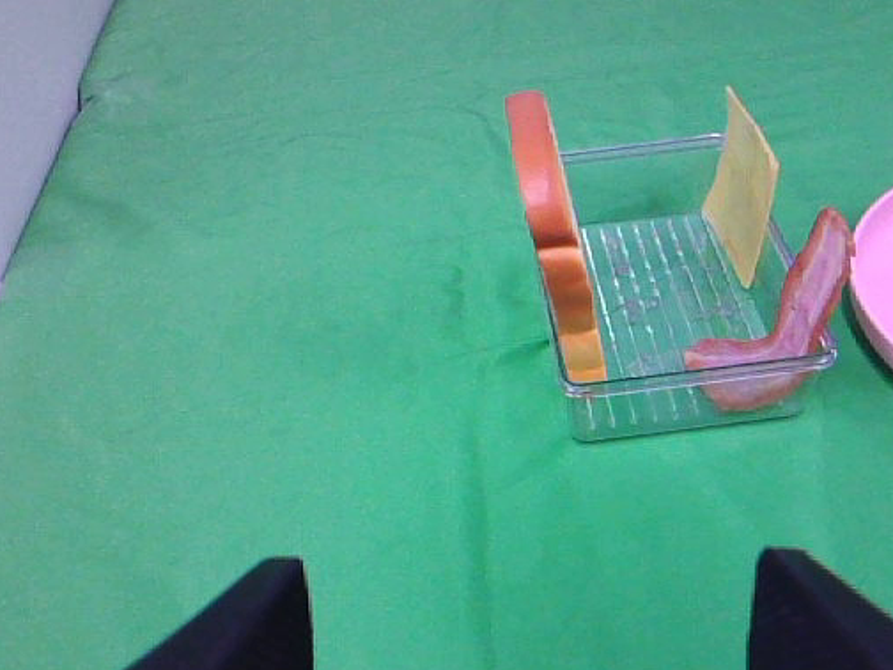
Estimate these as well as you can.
is the green cloth at (268,342) more right than the gripper fingers -> no
Along the approach axis only, how far from the fingertips to the green cloth at (268,342) (cm)? A rough figure will do. Tell me briefly. -> Roughly 38cm ahead of the tips.
